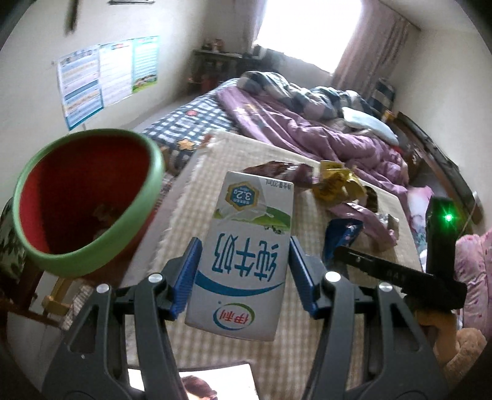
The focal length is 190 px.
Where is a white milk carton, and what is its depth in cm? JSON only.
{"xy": [246, 246], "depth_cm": 10.7}
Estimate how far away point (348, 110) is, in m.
1.313
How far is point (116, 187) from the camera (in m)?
0.295
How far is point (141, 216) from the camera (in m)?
0.166
